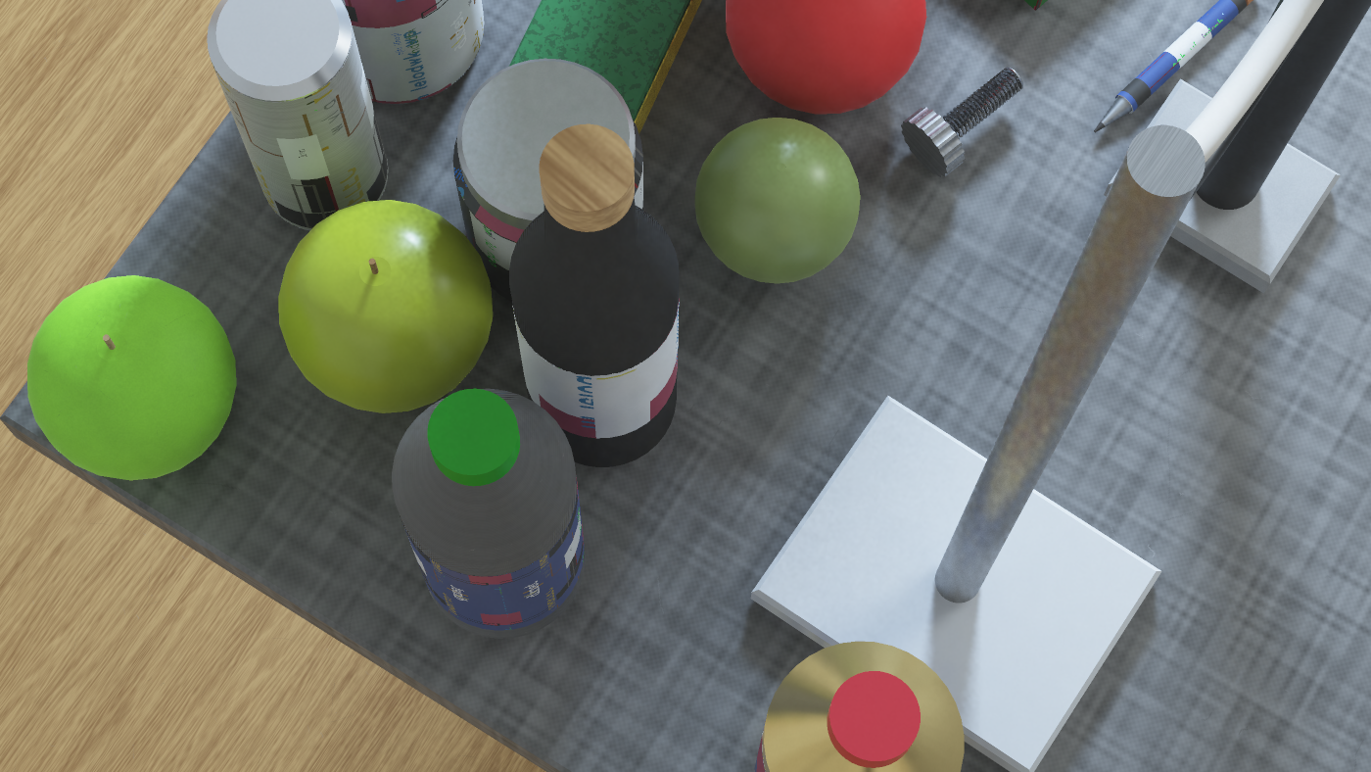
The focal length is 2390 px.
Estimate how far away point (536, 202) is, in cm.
89.2
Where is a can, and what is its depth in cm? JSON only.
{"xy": [300, 104], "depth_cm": 87.5}
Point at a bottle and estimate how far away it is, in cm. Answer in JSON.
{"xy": [862, 715], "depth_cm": 78.5}
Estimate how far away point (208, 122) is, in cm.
185.2
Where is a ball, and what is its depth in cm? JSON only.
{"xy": [777, 200], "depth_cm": 93.0}
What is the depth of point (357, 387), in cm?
91.6
